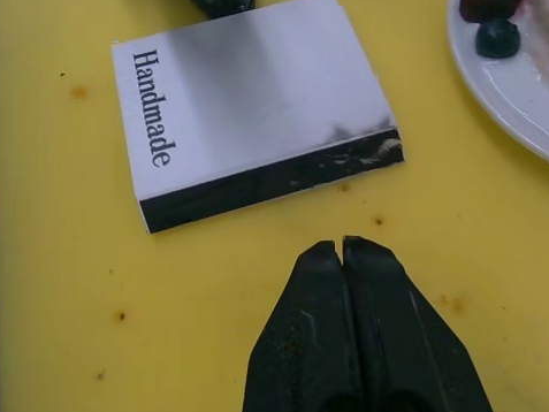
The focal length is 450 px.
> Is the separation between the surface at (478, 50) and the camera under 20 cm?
Yes.
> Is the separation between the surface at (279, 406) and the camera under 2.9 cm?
No.
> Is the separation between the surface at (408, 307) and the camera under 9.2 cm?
Yes.
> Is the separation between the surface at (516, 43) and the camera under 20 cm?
Yes.
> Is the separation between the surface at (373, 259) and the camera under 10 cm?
Yes.
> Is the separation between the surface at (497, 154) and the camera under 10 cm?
No.
